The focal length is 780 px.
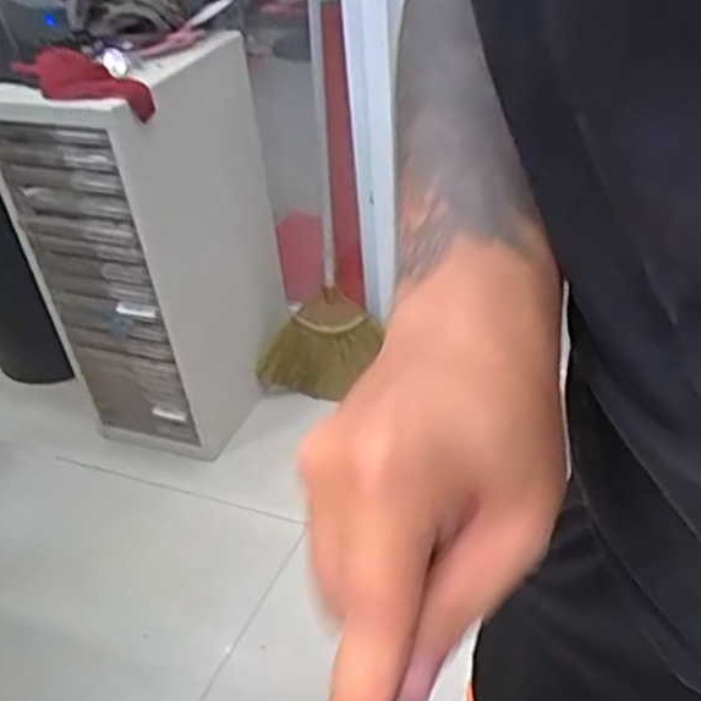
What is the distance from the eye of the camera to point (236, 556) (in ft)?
5.093

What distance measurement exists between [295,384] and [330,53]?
662mm

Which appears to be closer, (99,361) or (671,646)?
(671,646)

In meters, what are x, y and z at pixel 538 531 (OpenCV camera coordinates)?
(0.054, 0.052, 0.217)

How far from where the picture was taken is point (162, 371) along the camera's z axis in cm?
153.8

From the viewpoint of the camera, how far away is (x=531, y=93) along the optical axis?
0.835 feet

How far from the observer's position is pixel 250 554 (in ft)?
5.119

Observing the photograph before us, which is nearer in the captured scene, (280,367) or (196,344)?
(196,344)

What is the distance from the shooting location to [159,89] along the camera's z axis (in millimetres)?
1347

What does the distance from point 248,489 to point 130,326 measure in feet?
1.377

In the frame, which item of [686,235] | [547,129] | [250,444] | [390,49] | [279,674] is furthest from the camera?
[250,444]

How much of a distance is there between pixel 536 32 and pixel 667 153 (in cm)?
6.1

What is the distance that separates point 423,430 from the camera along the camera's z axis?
202 mm

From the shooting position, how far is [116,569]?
5.034 feet

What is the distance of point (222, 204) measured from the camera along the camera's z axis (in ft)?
5.126

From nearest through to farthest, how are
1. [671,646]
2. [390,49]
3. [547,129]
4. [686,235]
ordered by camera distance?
[686,235]
[547,129]
[671,646]
[390,49]

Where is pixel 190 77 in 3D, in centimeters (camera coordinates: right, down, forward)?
(-27.1, -45.7, 142.7)

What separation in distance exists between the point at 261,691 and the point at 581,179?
111.3 centimetres

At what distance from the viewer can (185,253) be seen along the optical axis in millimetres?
1453

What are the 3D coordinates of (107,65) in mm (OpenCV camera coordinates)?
(-388, -447, 1348)

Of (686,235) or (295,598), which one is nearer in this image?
(686,235)

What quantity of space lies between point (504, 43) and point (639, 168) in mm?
67

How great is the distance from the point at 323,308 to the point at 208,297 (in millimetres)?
256
